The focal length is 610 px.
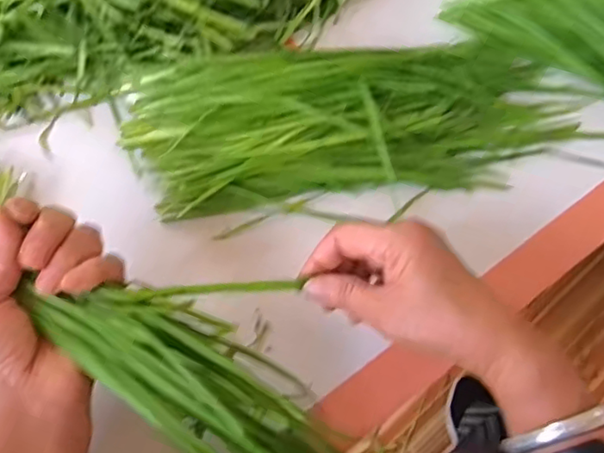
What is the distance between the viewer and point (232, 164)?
0.45m

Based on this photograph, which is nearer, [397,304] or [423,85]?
[397,304]

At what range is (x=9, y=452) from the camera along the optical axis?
30.9 centimetres

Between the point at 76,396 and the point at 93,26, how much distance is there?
0.31 m

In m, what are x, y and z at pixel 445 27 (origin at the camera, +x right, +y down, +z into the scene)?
(0.128, -0.176, 0.550)

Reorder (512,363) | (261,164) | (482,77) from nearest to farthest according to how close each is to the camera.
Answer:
(512,363) < (261,164) < (482,77)

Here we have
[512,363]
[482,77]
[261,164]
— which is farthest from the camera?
[482,77]

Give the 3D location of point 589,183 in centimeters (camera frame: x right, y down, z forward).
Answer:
(22.2, -3.3, 47.6)

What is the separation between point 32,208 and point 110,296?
0.07 meters

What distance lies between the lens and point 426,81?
0.49 metres

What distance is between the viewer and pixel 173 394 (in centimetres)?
32.8

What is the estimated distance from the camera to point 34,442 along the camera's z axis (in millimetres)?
314

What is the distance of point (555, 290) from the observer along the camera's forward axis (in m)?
1.25

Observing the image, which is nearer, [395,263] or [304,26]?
[395,263]

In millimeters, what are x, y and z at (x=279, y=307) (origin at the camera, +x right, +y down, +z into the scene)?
(-15, 55, 418)

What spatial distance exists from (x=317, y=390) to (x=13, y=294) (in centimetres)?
19.1

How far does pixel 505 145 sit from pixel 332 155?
14.4 cm

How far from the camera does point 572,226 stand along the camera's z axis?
455mm

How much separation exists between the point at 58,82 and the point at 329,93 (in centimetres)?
23.3

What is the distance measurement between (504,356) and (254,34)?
0.36 metres

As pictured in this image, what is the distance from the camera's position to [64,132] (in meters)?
0.49

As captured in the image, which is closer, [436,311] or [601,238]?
[436,311]

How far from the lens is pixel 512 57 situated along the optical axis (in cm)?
53.5
